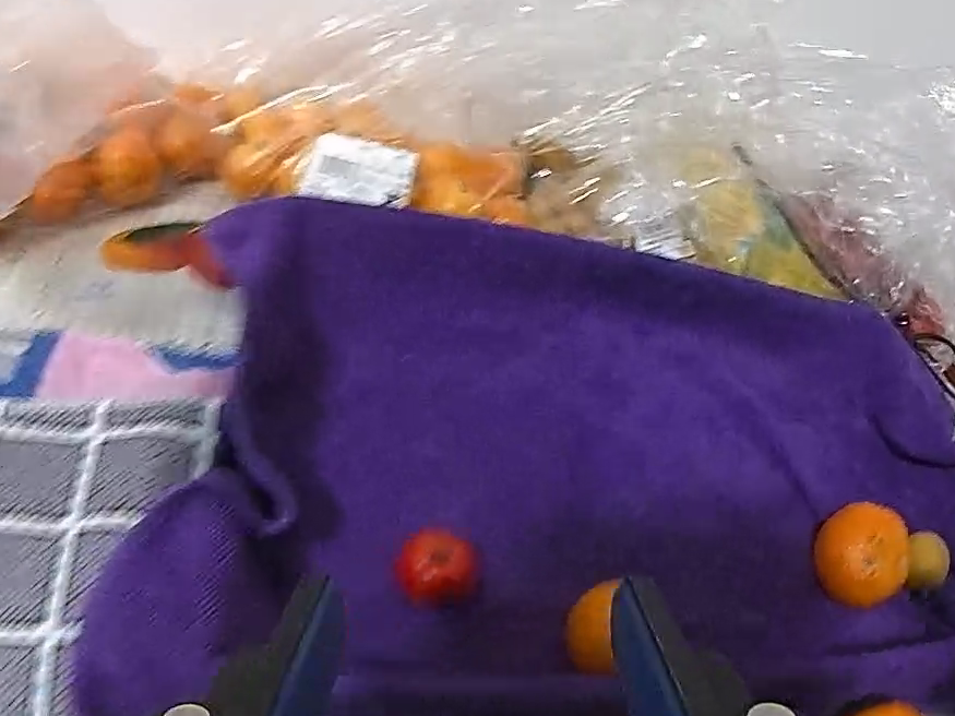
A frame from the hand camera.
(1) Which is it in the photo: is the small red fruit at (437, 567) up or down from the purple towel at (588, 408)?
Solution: down
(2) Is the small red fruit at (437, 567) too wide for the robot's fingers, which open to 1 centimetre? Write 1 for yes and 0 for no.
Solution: 1
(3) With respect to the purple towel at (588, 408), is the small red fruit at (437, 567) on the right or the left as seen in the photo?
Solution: left
